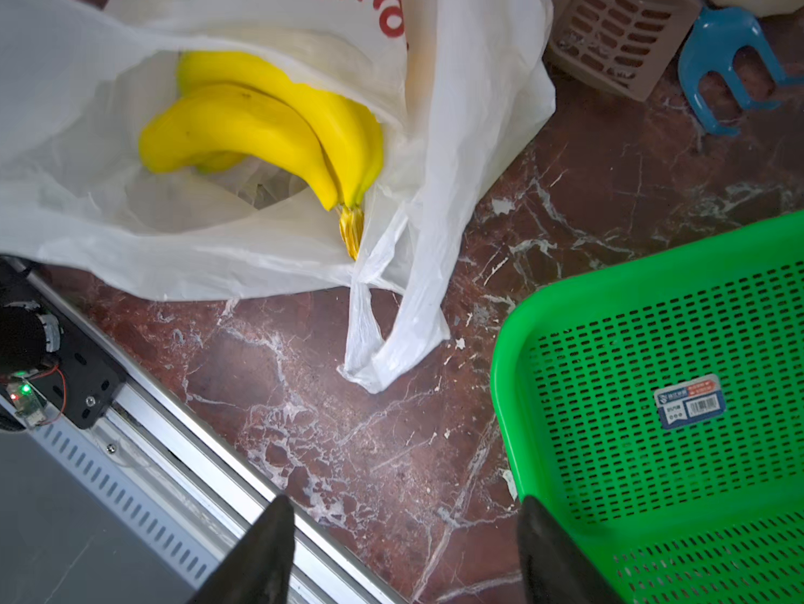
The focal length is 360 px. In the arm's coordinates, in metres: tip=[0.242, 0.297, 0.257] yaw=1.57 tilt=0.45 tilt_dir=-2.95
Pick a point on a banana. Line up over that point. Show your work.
Banana: pixel (225, 116)
Spot straight below the gripper: (428, 353)
Error right in the image ≈ -0.118 m
Error up in the image ≈ 0.150 m
Image right, in the arm's axes = (cos(yaw), sin(yaw)) = (cos(1.57), sin(1.57)) = (0.001, 1.000)
Image up, in the arm's axes = (-sin(yaw), cos(yaw)) = (-1.000, 0.001)
Move = error right · image right + error up · image up = -0.118 · (0.001, 1.000) + 0.150 · (-1.000, 0.001) = (-0.150, -0.118) m
New position = tip + move = (0.242, 0.297) + (-0.150, -0.118) = (0.092, 0.179) m
Length of the move = √((-0.150)² + (-0.118)²) = 0.191 m
Lined up before moving (within 0.02 m)? 0.191 ≥ 0.02, so no
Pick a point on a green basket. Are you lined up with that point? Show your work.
Green basket: pixel (760, 514)
Spot straight below the gripper: (428, 353)
Error right in the image ≈ 0.288 m
Error up in the image ≈ -0.124 m
Image right, in the arm's axes = (cos(yaw), sin(yaw)) = (cos(1.57), sin(1.57)) = (0.001, 1.000)
Image up, in the arm's axes = (-sin(yaw), cos(yaw)) = (-1.000, 0.001)
Move = error right · image right + error up · image up = 0.288 · (0.001, 1.000) + (-0.124) · (-1.000, 0.001) = (0.124, 0.288) m
New position = tip + move = (0.242, 0.297) + (0.124, 0.288) = (0.366, 0.585) m
Length of the move = √(0.124² + 0.288²) = 0.314 m
Lined up (within 0.02 m)? 0.314 ≥ 0.02, so no
